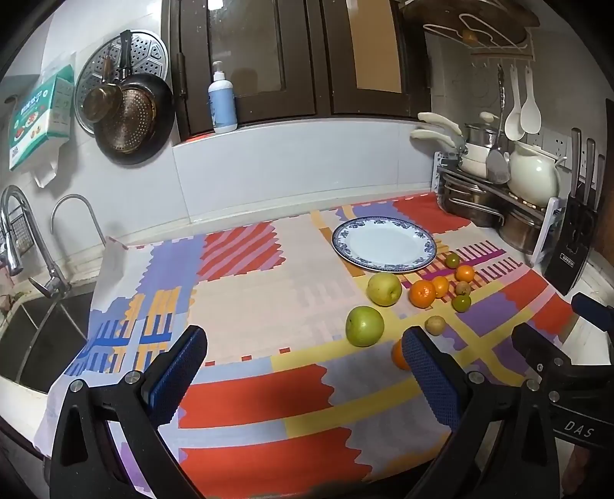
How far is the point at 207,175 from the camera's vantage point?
1.668 feet

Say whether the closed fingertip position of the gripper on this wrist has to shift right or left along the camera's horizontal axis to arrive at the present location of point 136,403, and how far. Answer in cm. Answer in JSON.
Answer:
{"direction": "left", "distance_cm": 5.2}

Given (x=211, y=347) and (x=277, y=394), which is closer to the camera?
(x=277, y=394)

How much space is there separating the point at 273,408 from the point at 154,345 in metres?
0.212

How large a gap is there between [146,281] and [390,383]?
19.48 inches

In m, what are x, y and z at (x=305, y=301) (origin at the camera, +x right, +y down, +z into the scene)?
(0.002, 0.062, 0.355)

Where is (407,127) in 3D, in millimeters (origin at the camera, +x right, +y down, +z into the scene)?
(291, -377, 542)

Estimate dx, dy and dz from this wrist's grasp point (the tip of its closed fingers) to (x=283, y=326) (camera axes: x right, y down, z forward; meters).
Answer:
(-0.029, 0.056, 0.187)

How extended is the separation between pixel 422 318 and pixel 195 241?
0.521 meters

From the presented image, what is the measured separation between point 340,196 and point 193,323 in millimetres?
472

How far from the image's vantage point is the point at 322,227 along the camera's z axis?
1.826ft

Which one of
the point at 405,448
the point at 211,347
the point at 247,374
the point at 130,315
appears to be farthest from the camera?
the point at 130,315

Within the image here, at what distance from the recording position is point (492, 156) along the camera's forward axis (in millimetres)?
390

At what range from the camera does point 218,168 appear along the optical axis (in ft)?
1.660

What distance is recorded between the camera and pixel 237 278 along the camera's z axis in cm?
41.7

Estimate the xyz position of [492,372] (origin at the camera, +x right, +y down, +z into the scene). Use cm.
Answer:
(23.1, 13.6, 19.4)

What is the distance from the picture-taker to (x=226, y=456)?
166 mm

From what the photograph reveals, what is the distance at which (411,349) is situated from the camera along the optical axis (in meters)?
0.096

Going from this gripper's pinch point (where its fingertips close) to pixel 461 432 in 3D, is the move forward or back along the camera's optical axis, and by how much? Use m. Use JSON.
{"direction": "back", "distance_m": 0.091}

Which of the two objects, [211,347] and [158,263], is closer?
[211,347]

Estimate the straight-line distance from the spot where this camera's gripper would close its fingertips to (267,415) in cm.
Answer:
15.6

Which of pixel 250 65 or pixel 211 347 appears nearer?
pixel 211 347

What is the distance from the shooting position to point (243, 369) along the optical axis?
10.26 inches

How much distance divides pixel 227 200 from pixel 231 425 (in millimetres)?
497

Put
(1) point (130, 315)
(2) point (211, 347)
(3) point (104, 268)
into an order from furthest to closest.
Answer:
(3) point (104, 268)
(1) point (130, 315)
(2) point (211, 347)

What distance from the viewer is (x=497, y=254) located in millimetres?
406

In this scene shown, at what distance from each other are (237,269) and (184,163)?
297mm
